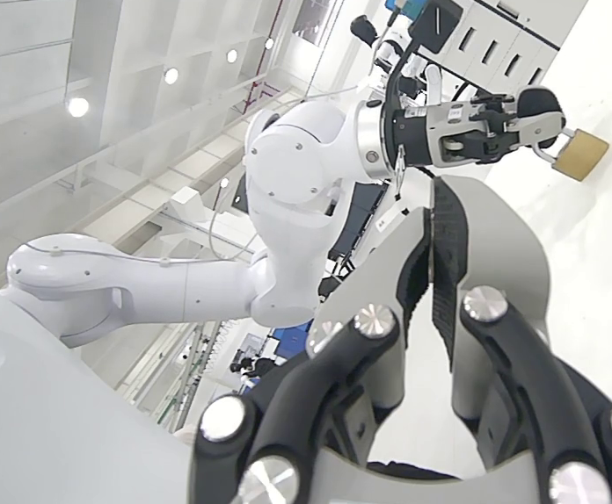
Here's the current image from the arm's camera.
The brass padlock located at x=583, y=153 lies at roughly 12.9 in from the camera.
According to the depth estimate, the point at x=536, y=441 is 2.4 in from the camera.
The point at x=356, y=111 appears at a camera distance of 14.7 in.
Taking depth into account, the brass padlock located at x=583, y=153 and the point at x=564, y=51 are 10.9 in apart.
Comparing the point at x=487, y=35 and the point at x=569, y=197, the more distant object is the point at x=487, y=35.
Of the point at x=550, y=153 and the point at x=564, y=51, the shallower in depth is the point at x=550, y=153.
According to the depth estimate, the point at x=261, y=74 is 232.4 in from the camera.
